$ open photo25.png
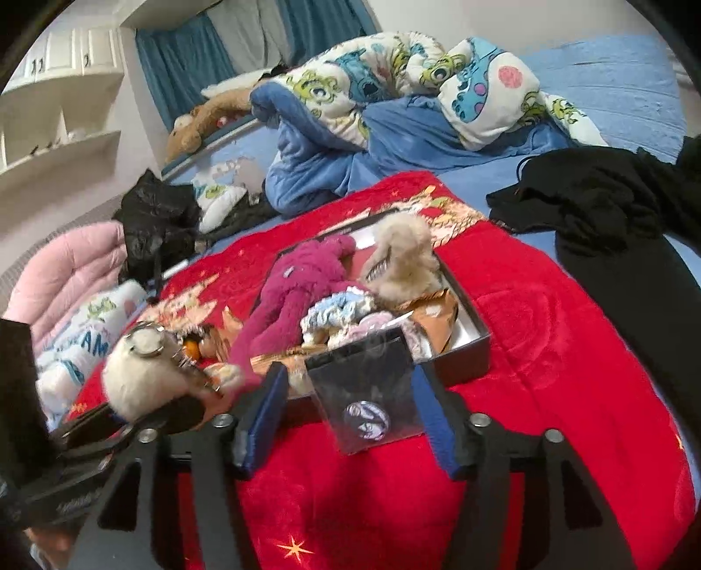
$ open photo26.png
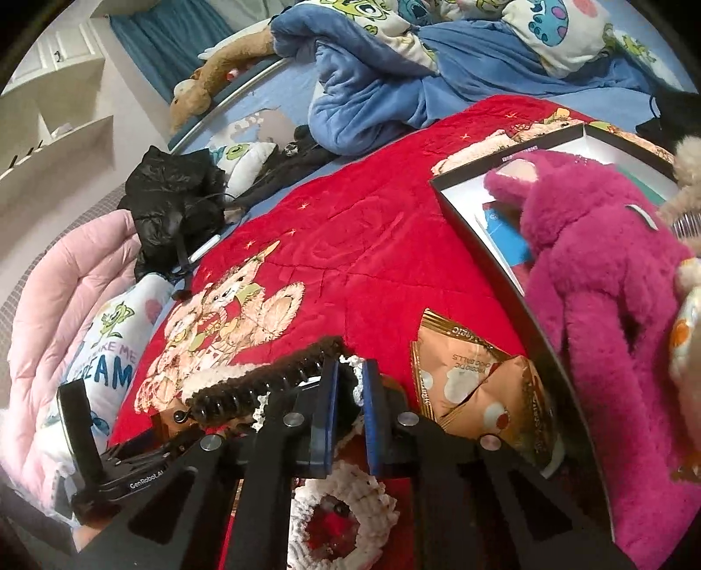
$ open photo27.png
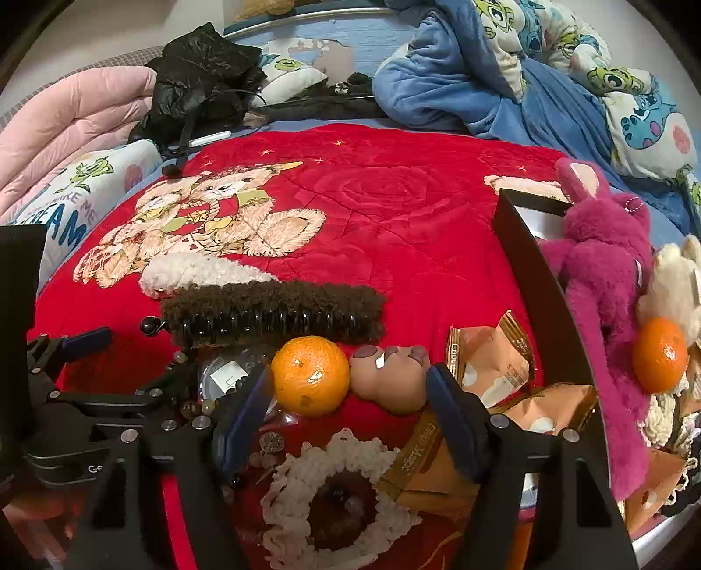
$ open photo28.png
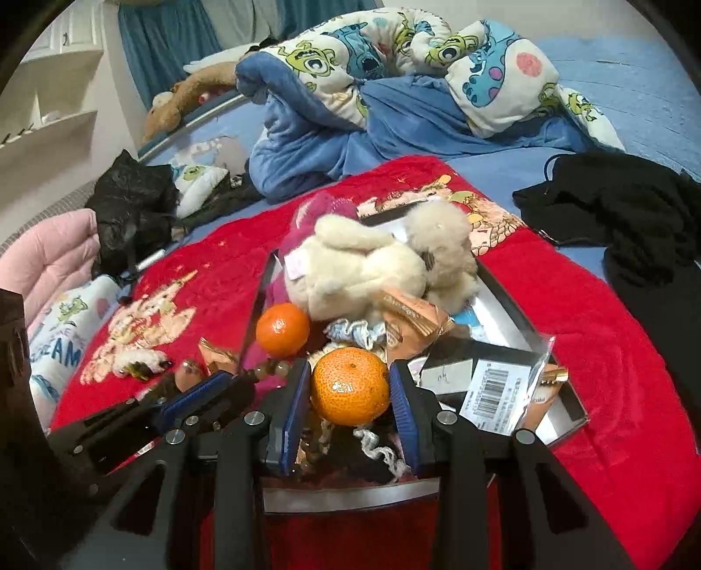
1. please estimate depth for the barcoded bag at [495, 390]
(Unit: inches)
4
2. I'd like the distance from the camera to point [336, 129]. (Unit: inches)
28
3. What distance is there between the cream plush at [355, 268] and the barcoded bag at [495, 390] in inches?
5
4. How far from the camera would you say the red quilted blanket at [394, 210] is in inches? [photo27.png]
10
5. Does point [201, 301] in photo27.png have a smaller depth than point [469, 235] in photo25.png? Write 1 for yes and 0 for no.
1
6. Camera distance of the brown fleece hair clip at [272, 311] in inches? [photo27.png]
5
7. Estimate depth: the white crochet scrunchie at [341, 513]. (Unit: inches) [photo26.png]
4
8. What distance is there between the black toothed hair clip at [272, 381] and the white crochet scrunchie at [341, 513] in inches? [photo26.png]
4
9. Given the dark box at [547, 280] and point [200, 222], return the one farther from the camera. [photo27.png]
point [200, 222]
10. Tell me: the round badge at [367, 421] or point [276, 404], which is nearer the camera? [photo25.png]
point [276, 404]
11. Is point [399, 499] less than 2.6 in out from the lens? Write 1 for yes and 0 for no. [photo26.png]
0
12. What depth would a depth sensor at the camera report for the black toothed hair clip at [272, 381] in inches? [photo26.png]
6
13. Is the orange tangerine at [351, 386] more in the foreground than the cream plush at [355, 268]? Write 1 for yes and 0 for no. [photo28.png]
1
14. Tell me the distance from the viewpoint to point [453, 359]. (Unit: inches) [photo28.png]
5
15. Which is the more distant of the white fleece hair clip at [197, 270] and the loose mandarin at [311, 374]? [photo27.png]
white fleece hair clip
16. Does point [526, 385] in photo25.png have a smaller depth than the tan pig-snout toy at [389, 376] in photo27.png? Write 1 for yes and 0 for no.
0
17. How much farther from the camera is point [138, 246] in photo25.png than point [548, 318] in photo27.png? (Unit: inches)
29
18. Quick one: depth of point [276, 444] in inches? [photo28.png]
3
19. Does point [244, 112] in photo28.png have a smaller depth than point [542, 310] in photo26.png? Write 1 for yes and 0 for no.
0
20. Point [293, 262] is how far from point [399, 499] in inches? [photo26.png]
12
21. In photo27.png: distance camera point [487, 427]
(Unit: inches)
3
